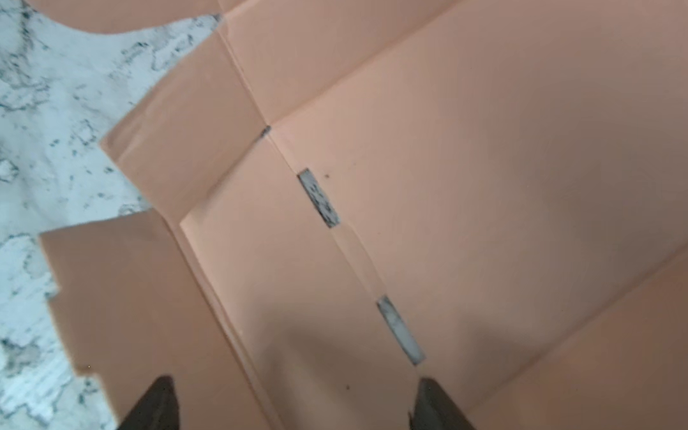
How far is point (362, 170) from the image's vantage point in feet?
0.474

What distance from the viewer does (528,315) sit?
14.1 cm

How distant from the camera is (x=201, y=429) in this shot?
0.108m

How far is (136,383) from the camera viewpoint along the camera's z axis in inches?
3.92

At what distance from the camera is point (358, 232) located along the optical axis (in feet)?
0.464

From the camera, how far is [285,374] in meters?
0.133

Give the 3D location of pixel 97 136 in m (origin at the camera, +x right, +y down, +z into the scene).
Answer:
(-0.087, -0.026, 0.141)

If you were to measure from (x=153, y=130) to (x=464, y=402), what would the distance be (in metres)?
0.115

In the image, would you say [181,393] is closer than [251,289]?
Yes

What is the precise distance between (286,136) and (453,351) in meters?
0.082

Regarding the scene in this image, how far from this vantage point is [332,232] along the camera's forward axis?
0.141 meters

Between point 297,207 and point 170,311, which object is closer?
point 170,311

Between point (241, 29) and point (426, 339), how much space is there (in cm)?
10.1

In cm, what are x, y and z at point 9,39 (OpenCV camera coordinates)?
(-12.7, -6.2, 14.4)

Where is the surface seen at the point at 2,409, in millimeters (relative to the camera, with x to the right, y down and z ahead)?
(-100, 53, 122)

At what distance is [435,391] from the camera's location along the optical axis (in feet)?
0.310

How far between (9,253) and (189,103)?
0.078 m

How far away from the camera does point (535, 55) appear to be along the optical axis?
153 mm

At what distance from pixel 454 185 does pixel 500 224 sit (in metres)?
0.018

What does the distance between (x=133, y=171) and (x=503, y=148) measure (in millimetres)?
118

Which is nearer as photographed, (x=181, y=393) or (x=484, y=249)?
(x=181, y=393)
